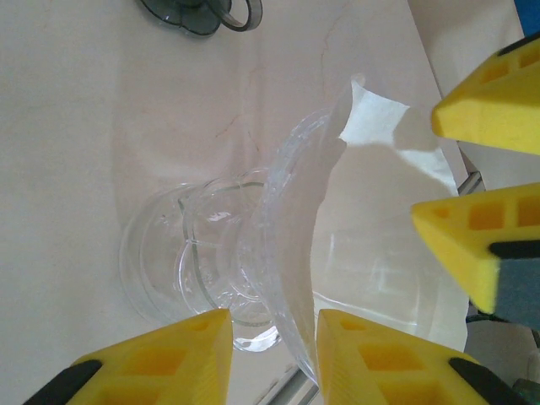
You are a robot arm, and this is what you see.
Is the strip of image to the left of the coffee filter at (384,126) wider than the strip to its right? Format: JSON
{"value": "yes"}
To make space for a caption beside the dark grey dripper at (202,12), away from the coffee filter at (384,126), should the image be padded on the right or left edge? Format: JSON
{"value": "left"}
Relative to the dark grey dripper at (202,12), does the coffee filter at (384,126) belong to the background or the foreground of the shot? Format: JSON
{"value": "the foreground"}
